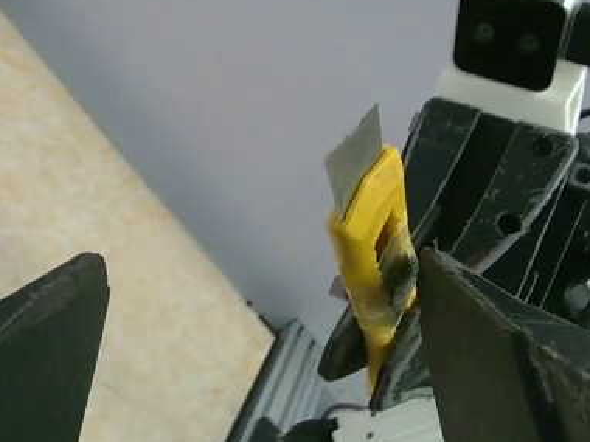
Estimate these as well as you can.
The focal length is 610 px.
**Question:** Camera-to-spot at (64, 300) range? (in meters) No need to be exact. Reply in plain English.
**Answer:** Maybe 0.12m.

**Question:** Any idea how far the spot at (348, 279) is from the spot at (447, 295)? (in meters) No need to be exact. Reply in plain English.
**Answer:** About 0.02m.

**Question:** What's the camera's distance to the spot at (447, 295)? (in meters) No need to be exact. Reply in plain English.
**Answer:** 0.13m.

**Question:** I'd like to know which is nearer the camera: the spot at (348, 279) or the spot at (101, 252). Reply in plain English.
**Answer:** The closer one is the spot at (348, 279).

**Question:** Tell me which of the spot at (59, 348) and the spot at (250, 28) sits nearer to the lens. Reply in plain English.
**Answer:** The spot at (59, 348) is closer to the camera.

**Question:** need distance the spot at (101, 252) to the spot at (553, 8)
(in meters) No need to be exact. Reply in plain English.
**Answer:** Approximately 0.62m.

